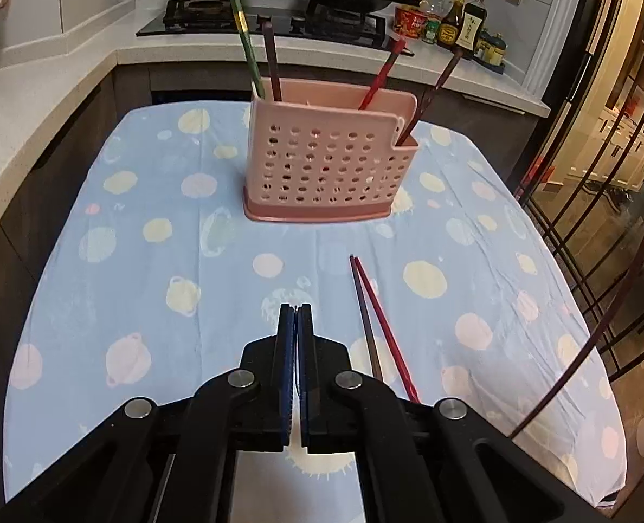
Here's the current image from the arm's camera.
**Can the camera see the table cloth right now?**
yes

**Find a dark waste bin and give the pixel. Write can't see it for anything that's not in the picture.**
can't see it

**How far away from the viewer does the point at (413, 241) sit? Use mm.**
401

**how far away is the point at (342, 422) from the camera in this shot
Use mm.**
74

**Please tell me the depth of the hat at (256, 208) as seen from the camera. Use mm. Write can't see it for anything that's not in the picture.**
can't see it

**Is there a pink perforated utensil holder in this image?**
yes

